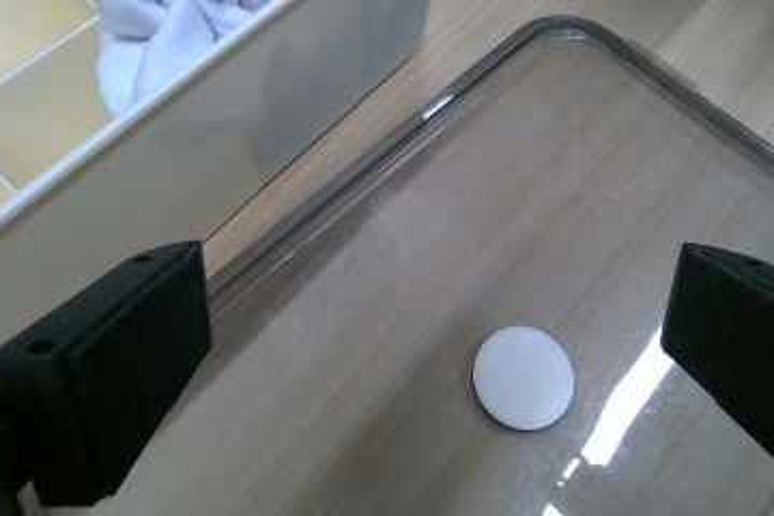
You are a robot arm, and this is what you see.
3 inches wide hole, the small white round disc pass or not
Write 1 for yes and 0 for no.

1

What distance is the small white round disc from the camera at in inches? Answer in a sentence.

It's 6.5 inches away.

